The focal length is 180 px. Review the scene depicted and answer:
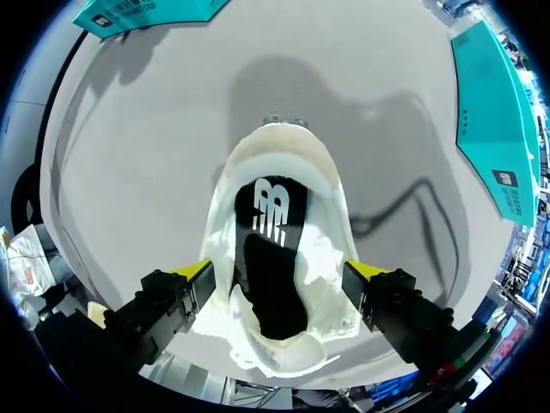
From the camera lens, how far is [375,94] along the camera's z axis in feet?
0.550

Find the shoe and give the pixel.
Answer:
(284, 163)

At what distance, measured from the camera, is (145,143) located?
178 mm

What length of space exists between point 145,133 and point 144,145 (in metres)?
0.016

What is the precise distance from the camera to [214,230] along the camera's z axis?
11.3 cm

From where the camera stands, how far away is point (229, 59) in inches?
6.43

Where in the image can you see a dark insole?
(273, 259)

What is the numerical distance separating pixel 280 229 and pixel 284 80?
154mm

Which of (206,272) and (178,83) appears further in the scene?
(178,83)

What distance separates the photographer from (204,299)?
8.7cm

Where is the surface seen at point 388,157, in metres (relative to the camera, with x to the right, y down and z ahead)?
(0.125, -0.047, 0.179)

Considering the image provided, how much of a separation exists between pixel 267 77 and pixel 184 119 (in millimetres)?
105

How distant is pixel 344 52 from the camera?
0.160 meters

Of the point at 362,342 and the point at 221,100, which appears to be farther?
the point at 362,342

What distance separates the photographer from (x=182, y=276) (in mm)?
75

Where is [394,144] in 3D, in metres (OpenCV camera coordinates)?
(0.136, -0.064, 0.176)

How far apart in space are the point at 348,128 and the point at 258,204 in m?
0.124

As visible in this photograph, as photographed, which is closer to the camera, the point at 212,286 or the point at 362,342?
the point at 212,286

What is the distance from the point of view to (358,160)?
18.0cm
